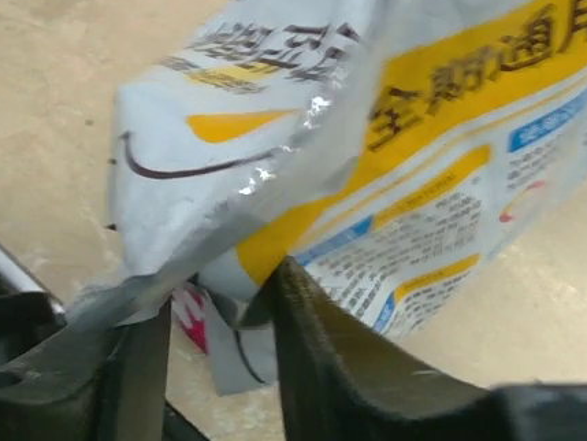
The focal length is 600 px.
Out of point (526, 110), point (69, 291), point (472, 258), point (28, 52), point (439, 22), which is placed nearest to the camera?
point (439, 22)

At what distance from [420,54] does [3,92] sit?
1.098 feet

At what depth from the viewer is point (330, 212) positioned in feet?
0.472

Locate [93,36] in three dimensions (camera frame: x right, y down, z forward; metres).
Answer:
(-0.137, -0.126, 0.390)

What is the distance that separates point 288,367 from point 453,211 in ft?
0.341

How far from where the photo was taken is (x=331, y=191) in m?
0.135

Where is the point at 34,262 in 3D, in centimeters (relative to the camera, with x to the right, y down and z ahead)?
(-15.9, 2.6, 35.1)

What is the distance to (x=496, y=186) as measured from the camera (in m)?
0.191

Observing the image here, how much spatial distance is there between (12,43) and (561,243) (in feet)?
1.242

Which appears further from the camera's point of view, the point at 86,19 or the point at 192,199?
the point at 86,19

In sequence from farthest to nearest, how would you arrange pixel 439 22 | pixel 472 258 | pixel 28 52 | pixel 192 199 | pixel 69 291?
1. pixel 28 52
2. pixel 69 291
3. pixel 472 258
4. pixel 439 22
5. pixel 192 199

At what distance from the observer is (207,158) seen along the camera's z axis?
0.108 m

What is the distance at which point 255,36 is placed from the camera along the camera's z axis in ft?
0.440

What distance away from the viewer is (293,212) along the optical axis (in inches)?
4.98

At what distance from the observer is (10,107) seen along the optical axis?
374 millimetres

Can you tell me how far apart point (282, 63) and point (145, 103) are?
0.097 ft

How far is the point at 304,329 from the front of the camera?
0.098 m

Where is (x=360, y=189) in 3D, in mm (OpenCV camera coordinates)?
(16, -8, 148)

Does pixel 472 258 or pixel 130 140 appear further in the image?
pixel 472 258

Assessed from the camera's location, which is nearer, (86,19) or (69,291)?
(69,291)

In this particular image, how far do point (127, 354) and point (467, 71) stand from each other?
102mm

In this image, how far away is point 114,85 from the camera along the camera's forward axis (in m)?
0.383

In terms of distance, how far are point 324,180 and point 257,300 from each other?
0.035m
